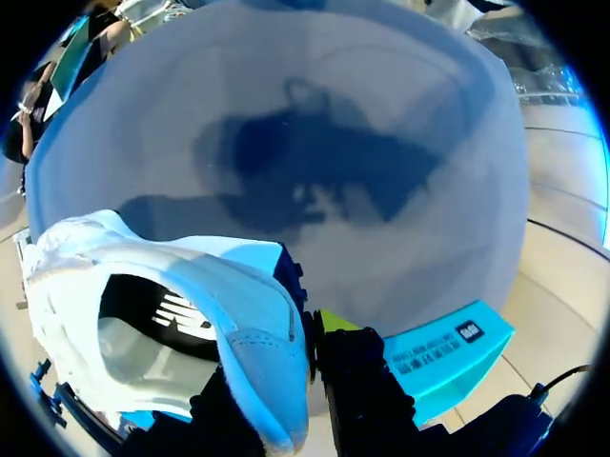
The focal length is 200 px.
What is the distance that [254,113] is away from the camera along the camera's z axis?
207 mm

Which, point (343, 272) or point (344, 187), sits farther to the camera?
point (343, 272)

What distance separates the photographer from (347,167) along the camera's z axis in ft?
0.767

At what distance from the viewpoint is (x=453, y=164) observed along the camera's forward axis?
0.791ft

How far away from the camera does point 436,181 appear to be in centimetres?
24.7

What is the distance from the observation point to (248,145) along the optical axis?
0.217 metres

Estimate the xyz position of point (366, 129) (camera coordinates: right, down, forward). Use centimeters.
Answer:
(7.9, -13.0, 22.2)

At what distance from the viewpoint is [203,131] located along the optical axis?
0.676 feet

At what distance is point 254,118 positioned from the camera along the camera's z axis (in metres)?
0.208

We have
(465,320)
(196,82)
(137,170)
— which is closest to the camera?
(196,82)

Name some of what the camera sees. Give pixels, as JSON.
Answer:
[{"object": "shoe", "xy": [144, 287]}]

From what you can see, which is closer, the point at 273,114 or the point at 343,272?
the point at 273,114

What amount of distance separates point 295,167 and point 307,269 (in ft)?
0.436

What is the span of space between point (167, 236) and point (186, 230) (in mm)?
36

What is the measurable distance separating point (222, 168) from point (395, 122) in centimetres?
23.2

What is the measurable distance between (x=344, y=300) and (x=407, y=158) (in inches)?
8.78

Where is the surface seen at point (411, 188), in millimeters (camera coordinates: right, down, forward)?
(150, -61, 247)

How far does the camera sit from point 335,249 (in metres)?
0.262
